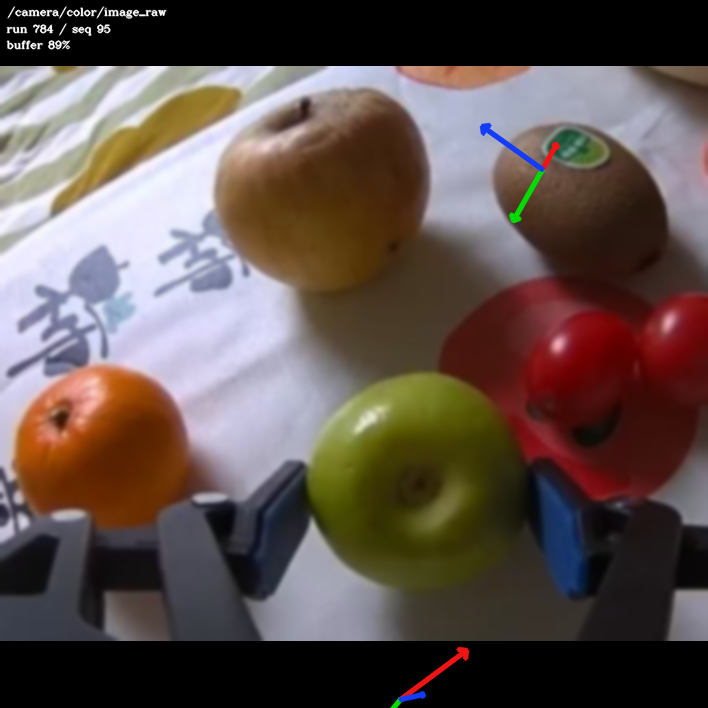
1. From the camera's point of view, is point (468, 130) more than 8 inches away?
yes
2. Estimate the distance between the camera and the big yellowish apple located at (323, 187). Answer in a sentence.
From where the picture was taken, the big yellowish apple located at (323, 187) is about 7.6 inches away.
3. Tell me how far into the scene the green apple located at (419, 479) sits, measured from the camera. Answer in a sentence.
Seen from the camera, the green apple located at (419, 479) lies at a depth of 5.1 inches.
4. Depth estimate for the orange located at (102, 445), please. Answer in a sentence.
The distance between the lens and the orange located at (102, 445) is 6.8 inches.
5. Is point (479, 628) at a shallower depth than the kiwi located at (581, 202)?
yes
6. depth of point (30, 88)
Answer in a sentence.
The depth at point (30, 88) is 36.2 inches.
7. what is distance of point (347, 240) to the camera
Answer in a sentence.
From the look of it, point (347, 240) is 7.9 inches from the camera.
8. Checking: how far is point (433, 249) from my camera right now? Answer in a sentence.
Point (433, 249) lies at roughly 9.1 inches from the camera.
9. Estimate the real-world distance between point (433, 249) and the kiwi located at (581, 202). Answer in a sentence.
The Euclidean distance from point (433, 249) to the kiwi located at (581, 202) measures 2.5 inches.
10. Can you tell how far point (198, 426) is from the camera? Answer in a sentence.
Relative to the camera, point (198, 426) sits at a depth of 8.5 inches.
